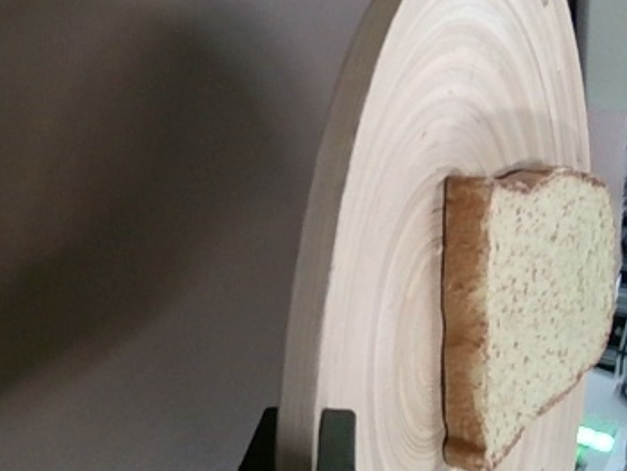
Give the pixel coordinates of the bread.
x=540, y=316

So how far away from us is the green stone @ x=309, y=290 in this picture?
green stone not found

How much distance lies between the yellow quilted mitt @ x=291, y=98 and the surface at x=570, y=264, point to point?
yellow quilted mitt not visible

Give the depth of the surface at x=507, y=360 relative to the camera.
263 millimetres

